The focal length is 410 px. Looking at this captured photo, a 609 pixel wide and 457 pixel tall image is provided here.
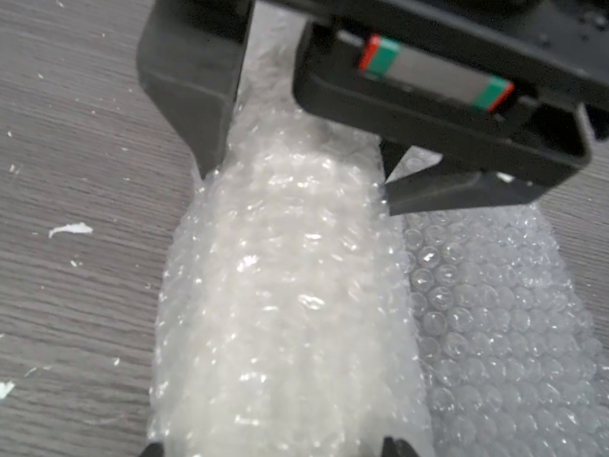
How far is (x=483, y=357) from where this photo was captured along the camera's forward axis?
0.552 ft

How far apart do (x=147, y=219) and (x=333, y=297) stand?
9.2 cm

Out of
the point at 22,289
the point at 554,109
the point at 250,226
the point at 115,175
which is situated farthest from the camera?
the point at 115,175

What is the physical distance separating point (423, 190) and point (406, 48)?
0.06m

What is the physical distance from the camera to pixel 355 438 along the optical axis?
92 millimetres

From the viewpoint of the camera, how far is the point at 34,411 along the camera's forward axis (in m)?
0.13

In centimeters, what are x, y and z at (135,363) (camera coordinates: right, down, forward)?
(-5.9, 4.4, 13.9)

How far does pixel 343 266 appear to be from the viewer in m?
0.11

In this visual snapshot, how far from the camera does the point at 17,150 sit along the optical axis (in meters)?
0.16

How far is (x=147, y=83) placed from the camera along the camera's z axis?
0.08 meters

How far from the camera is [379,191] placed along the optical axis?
0.13m

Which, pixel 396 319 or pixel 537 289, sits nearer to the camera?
pixel 396 319

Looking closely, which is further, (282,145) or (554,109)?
(282,145)

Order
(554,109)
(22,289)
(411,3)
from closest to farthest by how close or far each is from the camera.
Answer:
(411,3) < (554,109) < (22,289)

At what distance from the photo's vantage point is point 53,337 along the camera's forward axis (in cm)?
13.7

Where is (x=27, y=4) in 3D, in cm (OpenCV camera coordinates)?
(-13.6, -10.2, 19.3)

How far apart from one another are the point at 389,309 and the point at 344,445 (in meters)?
0.04

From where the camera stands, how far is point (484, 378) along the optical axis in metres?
0.16

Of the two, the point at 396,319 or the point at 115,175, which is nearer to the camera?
the point at 396,319

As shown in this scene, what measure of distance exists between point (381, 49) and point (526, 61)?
0.080 ft

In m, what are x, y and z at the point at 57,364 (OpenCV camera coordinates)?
(-0.083, 0.043, 0.134)

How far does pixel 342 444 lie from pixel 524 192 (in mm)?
68
